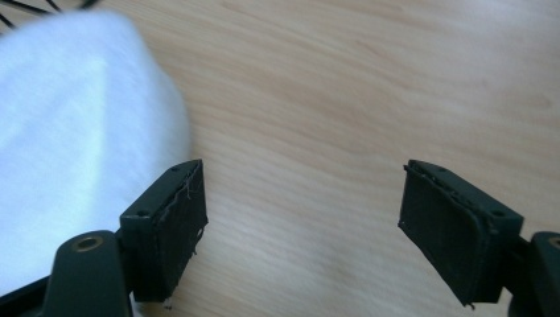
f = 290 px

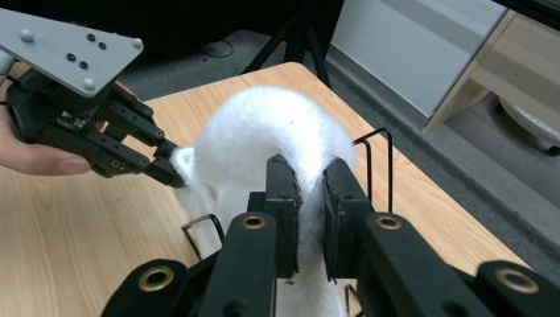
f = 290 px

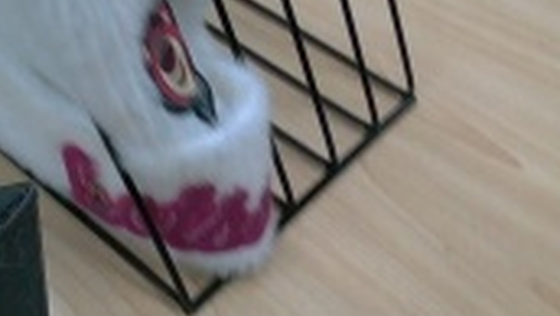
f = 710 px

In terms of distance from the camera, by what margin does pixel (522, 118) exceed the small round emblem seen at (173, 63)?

13.1 cm

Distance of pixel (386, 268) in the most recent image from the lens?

29.3 cm

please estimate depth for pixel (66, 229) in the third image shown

29.5 cm

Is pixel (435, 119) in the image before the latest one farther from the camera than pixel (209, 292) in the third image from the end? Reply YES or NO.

YES

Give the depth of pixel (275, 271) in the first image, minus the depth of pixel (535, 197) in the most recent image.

-17.7 cm

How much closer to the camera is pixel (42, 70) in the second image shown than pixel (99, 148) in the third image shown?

9.1 cm

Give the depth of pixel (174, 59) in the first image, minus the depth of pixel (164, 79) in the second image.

-124.9 cm

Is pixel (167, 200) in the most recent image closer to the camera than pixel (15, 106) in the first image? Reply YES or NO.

NO

